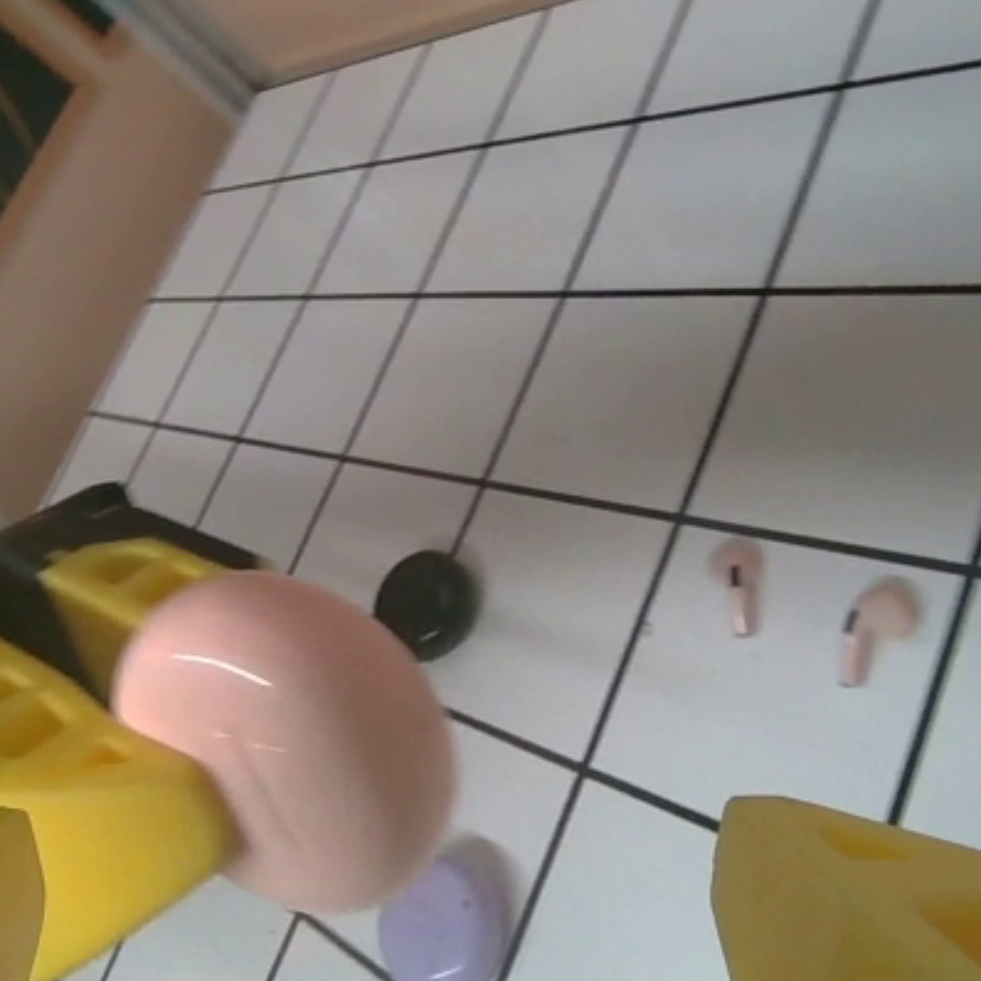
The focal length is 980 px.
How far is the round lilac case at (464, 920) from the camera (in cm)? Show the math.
Actual size ~ 4.9 cm
Edge pixels: (396, 979), (501, 889)
Size in the image = sqrt((501 - 396)**2 + (979 - 889)**2) = 138 px
Distance from the camera = focal length * actual size / size in the image = 980 * 4.9 / 138 = 34.8 cm
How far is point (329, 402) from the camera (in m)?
0.546
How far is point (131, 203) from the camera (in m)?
0.811
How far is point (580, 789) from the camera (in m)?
0.346
